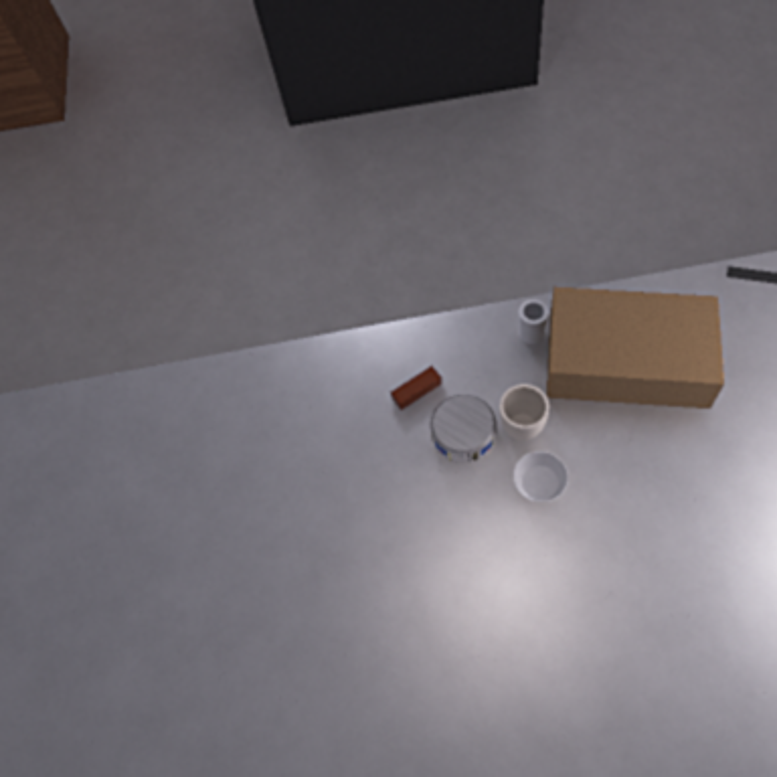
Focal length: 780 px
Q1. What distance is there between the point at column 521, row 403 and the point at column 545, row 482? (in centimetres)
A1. 10.8

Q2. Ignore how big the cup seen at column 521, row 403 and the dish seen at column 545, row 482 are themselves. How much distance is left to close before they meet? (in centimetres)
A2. 2.0

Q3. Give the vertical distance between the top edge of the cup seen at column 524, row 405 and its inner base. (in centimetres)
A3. 5.9

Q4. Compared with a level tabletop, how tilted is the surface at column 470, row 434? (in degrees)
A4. 0

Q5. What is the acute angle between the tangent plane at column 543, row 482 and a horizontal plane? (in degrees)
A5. 1

